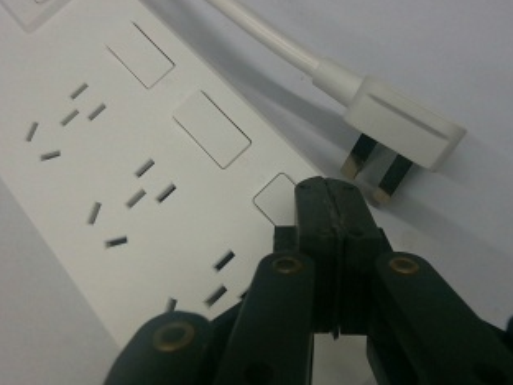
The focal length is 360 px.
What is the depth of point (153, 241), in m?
0.116
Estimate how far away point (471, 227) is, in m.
0.127
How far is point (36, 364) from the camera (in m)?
0.138
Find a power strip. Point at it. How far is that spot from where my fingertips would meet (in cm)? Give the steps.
Where the fingertips would meet: at (320, 214), depth ≈ 11.2 cm
Power strip: at (150, 173), depth ≈ 12.1 cm
Forward = object depth - fingertip depth = 12.1 - 11.2 = 0.9 cm
Right of the fingertips ≈ -5.7 cm
Down from the fingertips ≈ -1.3 cm
Distance = √(forward² + right² + down²) = √(0.9² + (-5.7)² + (-1.3)²) = 5.9 cm
